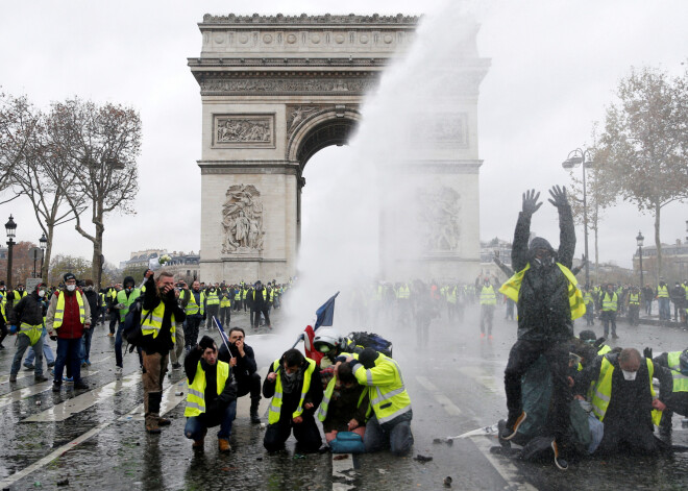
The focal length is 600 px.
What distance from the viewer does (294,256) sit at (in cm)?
3300

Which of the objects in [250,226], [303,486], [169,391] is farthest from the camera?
[250,226]

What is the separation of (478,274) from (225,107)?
16500 millimetres

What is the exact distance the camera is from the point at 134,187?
118ft

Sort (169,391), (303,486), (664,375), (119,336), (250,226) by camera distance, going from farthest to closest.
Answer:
(250,226) → (119,336) → (169,391) → (664,375) → (303,486)

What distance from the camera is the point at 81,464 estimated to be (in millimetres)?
5227

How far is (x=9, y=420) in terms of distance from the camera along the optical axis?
6.95 meters

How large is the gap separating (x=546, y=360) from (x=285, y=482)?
2569 mm

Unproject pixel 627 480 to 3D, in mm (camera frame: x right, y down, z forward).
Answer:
(2216, 1836, 4730)

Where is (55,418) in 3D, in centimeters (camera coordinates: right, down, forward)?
(-335, 201, 703)

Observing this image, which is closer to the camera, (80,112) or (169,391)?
(169,391)

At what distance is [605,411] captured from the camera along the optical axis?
566 centimetres

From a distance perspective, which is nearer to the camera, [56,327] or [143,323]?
[143,323]

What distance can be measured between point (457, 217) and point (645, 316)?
1041 cm

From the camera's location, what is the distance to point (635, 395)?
5.64 m

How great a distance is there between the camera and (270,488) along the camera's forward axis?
462cm

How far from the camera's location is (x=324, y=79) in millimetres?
33812

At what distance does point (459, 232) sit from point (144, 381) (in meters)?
26.6

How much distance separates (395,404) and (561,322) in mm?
1689

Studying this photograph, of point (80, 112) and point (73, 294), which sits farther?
point (80, 112)

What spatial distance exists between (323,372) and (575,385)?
97.8 inches

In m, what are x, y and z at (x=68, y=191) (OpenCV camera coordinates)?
(-16.00, -3.15, 35.06)

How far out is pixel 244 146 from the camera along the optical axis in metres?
33.3
